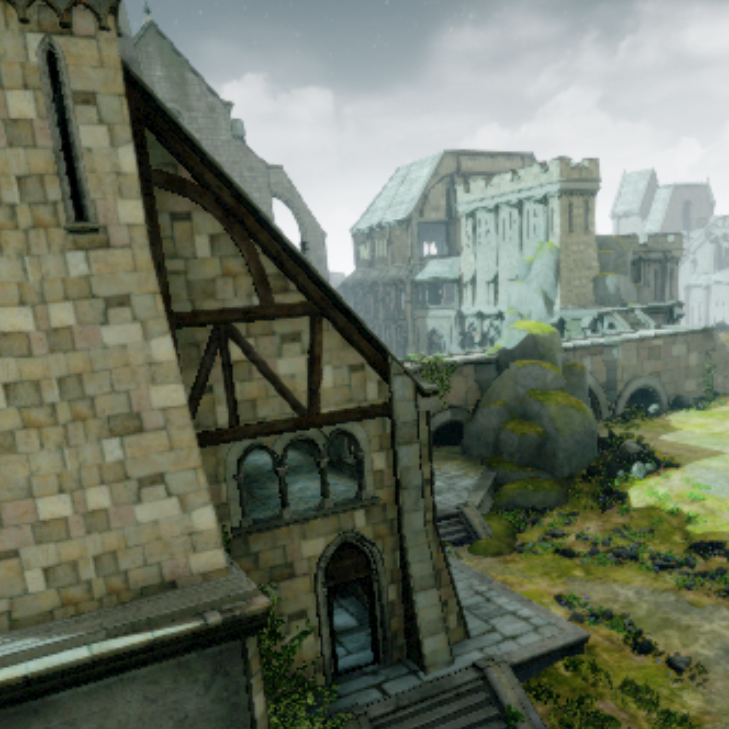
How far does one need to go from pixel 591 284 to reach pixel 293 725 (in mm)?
47342

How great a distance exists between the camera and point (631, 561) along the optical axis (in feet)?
79.4

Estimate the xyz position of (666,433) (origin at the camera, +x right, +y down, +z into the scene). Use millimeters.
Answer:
(16803, 3931, 37919)

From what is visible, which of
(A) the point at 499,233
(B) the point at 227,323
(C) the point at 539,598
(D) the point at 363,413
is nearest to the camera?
(B) the point at 227,323

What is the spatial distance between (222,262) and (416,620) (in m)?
9.20

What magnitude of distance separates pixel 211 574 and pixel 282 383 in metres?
4.58

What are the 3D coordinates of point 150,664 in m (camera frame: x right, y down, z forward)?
(-3.55, 5.00, 11.29)

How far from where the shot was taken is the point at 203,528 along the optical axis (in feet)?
39.6

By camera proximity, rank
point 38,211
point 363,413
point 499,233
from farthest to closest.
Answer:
point 499,233 → point 363,413 → point 38,211

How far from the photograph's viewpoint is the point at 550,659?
670 inches

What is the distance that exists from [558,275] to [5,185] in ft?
156

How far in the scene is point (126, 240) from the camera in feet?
38.4

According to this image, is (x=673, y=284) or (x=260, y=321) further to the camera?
(x=673, y=284)

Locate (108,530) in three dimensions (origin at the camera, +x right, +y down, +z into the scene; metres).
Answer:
(-4.15, 2.75, 11.44)

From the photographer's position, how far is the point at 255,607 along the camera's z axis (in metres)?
11.8

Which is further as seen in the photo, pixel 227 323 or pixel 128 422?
pixel 227 323

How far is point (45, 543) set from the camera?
36.2ft

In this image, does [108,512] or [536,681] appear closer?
[108,512]

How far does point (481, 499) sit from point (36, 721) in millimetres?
21658

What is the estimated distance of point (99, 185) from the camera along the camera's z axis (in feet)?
37.8

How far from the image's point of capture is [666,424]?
4003cm

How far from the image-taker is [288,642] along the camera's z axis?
15.4 meters

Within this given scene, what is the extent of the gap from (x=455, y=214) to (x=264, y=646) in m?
59.5
